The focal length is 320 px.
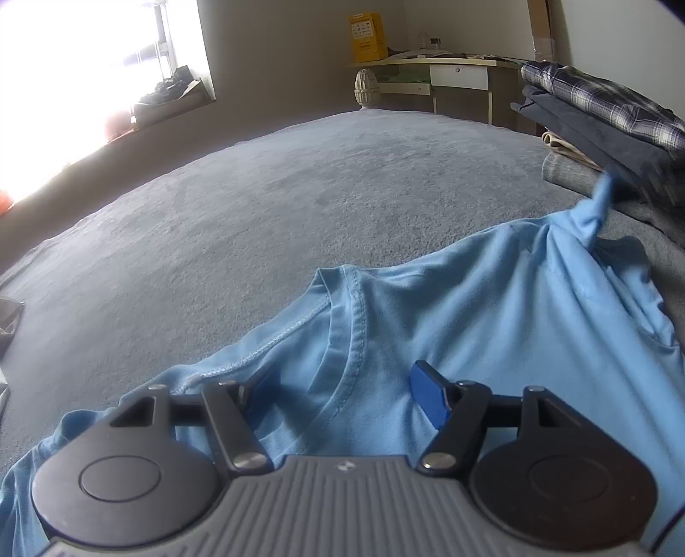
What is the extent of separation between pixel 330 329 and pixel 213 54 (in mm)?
1585

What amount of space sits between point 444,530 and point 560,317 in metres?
0.165

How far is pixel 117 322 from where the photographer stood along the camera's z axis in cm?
23.3

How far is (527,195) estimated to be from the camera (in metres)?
0.307

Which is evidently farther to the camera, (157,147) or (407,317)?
(157,147)

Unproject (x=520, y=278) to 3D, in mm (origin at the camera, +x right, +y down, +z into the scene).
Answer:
(117, -7, 191)

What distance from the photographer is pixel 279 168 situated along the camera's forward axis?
0.476m

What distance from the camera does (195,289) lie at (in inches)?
9.97

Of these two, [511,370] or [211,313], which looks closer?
[511,370]

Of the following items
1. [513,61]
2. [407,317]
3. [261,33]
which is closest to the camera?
[407,317]

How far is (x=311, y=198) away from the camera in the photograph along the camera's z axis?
0.359 metres

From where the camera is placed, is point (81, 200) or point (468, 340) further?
point (81, 200)

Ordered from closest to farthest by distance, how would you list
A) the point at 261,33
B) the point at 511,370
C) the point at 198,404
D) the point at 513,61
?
the point at 198,404, the point at 511,370, the point at 513,61, the point at 261,33

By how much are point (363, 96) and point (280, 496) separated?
1.130 meters

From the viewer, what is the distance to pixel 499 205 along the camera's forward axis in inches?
11.46

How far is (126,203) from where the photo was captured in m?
0.541

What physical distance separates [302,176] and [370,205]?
0.151 m

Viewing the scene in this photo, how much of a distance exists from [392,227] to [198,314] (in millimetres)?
182

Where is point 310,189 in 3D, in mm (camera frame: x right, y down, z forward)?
(-43, -122, 381)

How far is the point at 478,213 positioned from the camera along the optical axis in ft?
0.936

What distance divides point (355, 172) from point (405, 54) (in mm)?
1348

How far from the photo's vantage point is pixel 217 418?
77mm

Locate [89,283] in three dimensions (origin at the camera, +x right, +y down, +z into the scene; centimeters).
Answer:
(-31.9, -0.6, 30.2)
